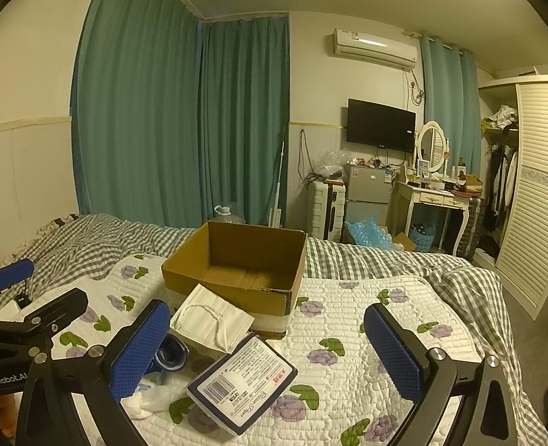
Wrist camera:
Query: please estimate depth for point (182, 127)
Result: 1.856 metres
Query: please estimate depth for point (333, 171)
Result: 1.890 metres
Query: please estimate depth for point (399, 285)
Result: 0.462 metres
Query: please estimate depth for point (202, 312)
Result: 0.290 metres
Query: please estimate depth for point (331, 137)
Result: 2.103 metres
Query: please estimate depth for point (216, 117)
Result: 2.180 metres
